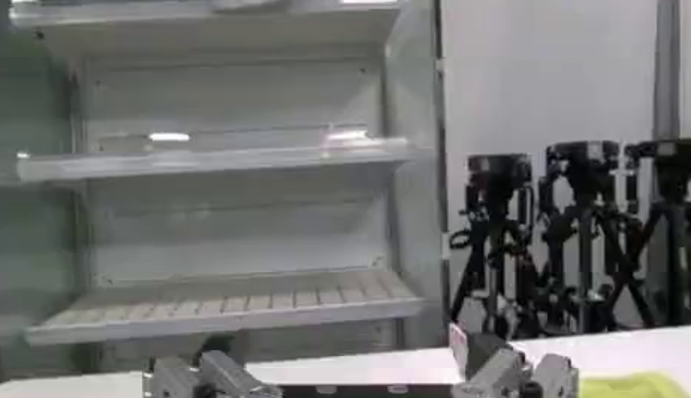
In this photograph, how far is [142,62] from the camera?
4.719ft

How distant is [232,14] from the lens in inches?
44.60

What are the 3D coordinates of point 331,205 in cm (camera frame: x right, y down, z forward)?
(-4.5, 2.1, 150.1)

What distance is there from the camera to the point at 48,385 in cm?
60.3

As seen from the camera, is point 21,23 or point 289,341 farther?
point 289,341

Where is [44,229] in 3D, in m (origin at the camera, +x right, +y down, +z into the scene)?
(-0.771, 0.078, 1.220)

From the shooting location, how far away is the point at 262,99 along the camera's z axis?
4.927 ft

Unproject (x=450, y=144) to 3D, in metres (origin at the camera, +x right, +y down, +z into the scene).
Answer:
(0.367, -0.190, 1.763)

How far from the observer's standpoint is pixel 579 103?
1.837 meters

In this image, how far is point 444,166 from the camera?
1048 millimetres

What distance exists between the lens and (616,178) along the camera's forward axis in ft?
5.215

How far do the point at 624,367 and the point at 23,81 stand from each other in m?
1.336

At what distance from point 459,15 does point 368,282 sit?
39.78 inches

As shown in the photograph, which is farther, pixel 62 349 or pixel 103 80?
pixel 103 80

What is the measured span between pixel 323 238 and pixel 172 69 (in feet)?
2.216

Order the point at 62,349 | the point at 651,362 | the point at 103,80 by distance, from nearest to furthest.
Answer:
1. the point at 651,362
2. the point at 62,349
3. the point at 103,80

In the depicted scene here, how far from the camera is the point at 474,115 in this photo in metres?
1.775

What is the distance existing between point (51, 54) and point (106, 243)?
0.539 metres

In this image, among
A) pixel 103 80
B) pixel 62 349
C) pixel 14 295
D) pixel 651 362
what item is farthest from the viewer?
pixel 103 80

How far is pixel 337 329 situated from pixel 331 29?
2.773ft

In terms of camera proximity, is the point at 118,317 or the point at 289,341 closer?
the point at 118,317

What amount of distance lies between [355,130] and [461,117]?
0.447m

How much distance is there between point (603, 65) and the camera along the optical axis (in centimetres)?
184.6
